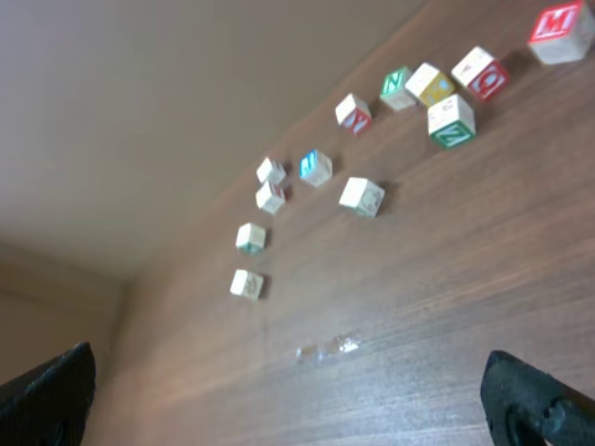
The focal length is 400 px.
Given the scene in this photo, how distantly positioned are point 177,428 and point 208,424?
0.293 feet

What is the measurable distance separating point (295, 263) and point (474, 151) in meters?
0.245

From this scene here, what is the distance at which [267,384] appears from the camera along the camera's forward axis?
45.5 centimetres

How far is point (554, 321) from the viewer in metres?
0.259

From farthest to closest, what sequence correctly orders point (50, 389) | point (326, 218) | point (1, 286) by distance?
point (1, 286) > point (326, 218) > point (50, 389)

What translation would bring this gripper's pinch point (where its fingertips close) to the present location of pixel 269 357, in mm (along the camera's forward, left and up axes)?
(378, 31, -124)

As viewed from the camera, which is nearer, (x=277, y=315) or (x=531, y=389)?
(x=531, y=389)

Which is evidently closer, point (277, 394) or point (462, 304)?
point (462, 304)

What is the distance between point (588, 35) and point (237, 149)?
515mm

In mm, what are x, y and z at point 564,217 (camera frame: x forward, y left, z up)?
(278, -183, 4)

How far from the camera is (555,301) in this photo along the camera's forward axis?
0.262m

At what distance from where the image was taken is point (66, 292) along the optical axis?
3.185 feet

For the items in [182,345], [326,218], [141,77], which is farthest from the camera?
[182,345]

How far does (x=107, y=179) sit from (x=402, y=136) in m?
0.575

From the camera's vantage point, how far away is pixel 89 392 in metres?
0.093

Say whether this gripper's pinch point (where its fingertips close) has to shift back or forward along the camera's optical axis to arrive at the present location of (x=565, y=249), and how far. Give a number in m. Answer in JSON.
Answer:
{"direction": "forward", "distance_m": 0.175}

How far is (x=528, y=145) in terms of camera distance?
319 mm

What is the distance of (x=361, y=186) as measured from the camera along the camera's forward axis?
0.417m

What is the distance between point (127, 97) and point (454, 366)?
577mm

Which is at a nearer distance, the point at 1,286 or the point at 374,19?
the point at 374,19

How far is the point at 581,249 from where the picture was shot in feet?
0.858

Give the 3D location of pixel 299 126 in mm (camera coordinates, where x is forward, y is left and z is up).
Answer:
(642, -3, 153)

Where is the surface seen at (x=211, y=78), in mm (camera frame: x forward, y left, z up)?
(589, 127, 213)

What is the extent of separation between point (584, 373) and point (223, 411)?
0.402 m

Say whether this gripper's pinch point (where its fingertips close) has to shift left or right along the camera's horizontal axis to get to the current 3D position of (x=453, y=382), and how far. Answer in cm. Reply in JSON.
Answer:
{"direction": "right", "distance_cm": 11.5}

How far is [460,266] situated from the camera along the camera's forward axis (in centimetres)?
32.5

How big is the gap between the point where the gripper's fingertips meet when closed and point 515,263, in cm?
25.4
